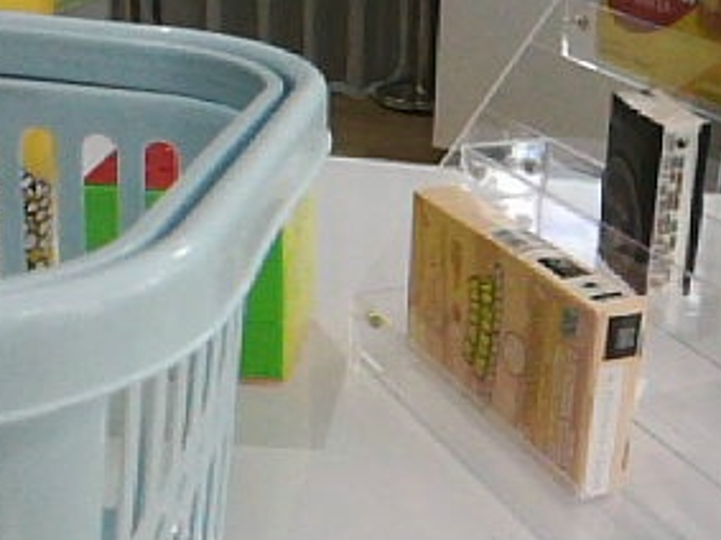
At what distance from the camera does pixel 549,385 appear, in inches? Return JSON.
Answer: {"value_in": 19.4}
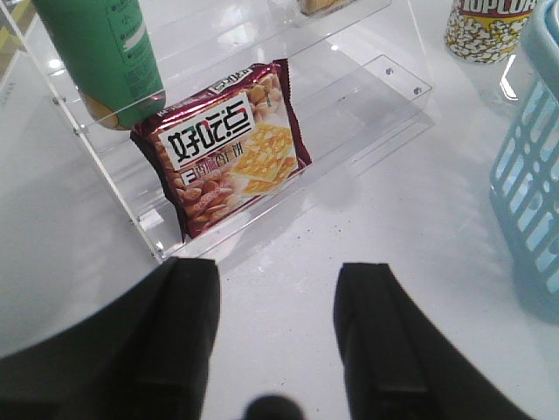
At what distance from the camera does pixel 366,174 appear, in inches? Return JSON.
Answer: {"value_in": 18.0}
